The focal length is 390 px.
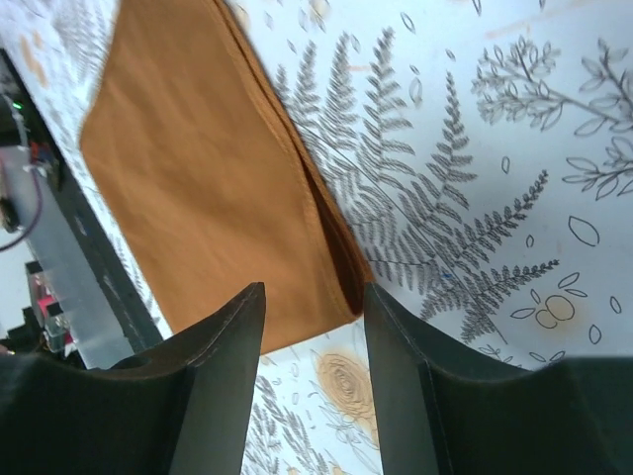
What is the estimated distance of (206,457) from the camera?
0.246 feet

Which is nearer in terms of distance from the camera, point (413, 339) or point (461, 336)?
point (413, 339)

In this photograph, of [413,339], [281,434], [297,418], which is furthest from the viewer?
[281,434]

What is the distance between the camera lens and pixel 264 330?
0.242 metres

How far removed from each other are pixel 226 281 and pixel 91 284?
39.9 cm

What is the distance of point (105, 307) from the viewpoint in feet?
1.778

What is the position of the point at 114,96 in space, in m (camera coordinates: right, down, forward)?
(-0.158, -0.113, 0.300)

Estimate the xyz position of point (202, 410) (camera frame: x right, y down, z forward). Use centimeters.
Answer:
(-2.1, 3.1, 7.1)

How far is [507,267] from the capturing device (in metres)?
0.132

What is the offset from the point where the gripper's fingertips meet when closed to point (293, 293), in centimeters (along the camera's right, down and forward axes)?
(-1.2, 0.9, 6.3)

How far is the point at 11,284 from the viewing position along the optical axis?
1595mm

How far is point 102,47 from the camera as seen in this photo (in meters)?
0.296

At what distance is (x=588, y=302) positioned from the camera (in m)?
0.118

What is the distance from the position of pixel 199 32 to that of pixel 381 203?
0.140 meters

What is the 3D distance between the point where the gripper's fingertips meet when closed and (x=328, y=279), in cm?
3.6

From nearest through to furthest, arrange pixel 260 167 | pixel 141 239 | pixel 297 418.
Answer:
1. pixel 260 167
2. pixel 297 418
3. pixel 141 239

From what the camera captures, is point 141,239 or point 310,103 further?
point 141,239

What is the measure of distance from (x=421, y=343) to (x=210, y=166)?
0.186 m

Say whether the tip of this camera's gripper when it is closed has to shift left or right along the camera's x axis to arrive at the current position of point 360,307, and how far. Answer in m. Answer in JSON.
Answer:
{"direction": "right", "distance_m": 0.022}

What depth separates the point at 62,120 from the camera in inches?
16.41

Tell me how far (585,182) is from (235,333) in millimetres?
105

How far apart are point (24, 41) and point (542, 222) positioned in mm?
544

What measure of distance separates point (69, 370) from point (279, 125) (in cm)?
16.1

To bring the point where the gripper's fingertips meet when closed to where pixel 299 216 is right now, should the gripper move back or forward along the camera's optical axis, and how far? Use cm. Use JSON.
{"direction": "forward", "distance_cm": 4.4}

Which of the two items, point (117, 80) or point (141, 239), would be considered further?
point (141, 239)

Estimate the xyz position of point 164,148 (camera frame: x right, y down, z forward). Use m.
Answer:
(-0.106, -0.065, 0.269)

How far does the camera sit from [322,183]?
0.179 metres
